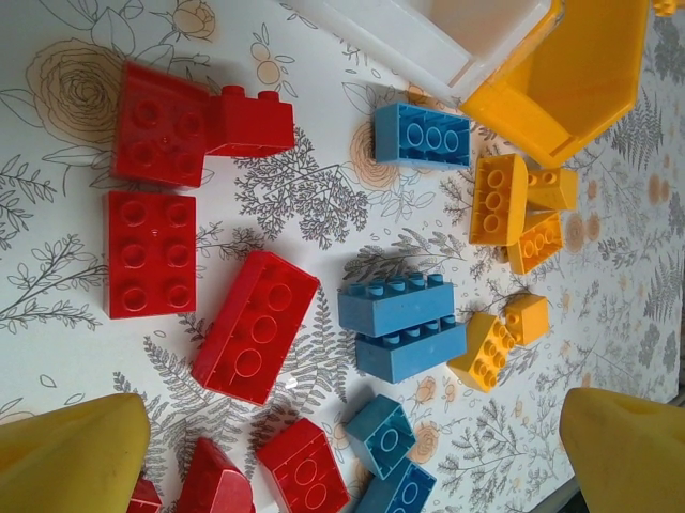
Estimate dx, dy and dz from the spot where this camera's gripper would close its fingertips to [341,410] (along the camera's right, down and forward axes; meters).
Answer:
(-0.004, 0.056, 0.151)

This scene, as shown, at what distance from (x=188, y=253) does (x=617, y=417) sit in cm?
14.7

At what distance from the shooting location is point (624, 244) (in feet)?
1.580

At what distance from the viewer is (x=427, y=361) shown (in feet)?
0.788

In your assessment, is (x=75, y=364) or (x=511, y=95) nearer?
(x=75, y=364)

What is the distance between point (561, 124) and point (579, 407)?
28.8cm

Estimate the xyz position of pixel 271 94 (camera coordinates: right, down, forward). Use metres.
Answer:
(-0.032, -0.070, 0.178)

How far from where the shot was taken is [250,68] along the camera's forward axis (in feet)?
0.658

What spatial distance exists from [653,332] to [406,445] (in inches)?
19.05

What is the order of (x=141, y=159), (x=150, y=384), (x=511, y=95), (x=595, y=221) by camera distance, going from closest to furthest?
(x=141, y=159)
(x=150, y=384)
(x=511, y=95)
(x=595, y=221)

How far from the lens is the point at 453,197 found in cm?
29.4

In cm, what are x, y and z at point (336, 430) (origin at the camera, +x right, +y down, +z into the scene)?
(-0.6, 10.1, 24.3)

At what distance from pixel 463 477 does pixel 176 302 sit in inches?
10.58

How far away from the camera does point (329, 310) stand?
23.6cm

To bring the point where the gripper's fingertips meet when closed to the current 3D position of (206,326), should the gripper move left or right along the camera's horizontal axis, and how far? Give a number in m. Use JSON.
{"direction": "left", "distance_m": 0.067}

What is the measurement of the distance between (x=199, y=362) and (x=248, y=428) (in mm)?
51

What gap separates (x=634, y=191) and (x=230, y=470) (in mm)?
532

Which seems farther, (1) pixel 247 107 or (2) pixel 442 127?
(2) pixel 442 127

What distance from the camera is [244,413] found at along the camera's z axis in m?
0.208

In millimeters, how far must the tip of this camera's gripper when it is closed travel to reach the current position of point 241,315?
102

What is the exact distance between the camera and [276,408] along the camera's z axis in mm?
219

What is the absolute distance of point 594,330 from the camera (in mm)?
444

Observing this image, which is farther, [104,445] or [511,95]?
[511,95]

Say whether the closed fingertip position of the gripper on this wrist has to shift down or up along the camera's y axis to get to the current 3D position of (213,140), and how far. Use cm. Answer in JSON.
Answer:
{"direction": "up", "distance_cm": 8.3}

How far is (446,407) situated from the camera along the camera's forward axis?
0.991ft

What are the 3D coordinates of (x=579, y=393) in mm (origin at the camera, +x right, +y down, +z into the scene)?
(49, 29, 87)

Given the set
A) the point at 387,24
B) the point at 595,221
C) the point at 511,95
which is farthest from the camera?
the point at 595,221
